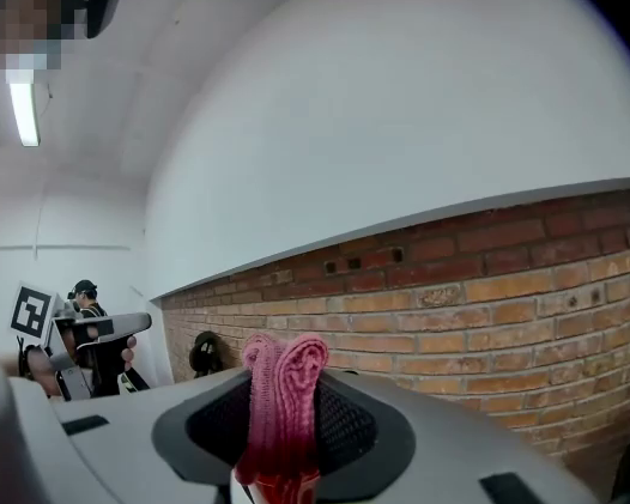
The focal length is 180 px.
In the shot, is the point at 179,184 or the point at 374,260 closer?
the point at 374,260

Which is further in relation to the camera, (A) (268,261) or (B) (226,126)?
(B) (226,126)

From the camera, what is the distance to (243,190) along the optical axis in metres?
0.583

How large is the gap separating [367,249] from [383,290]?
0.396 feet

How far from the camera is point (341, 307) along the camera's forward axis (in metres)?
0.531

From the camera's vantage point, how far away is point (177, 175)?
3.415 feet

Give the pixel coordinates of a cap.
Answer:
[84, 286]

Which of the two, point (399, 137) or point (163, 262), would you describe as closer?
point (399, 137)

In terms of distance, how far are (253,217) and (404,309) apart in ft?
1.669

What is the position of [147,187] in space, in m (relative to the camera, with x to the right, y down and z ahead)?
(-2.406, -1.079, 1.981)

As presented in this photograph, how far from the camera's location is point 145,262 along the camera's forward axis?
5.603 ft

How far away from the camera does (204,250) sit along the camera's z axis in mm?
730

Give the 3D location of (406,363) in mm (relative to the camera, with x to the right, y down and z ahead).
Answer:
(255, 284, 411)

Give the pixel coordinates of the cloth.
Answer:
(284,432)

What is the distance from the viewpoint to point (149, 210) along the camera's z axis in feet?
5.645

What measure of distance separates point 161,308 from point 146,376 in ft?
2.985

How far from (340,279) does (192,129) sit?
53.88 inches

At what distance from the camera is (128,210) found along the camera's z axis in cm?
176.0

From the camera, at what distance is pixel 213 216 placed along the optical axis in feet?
2.275
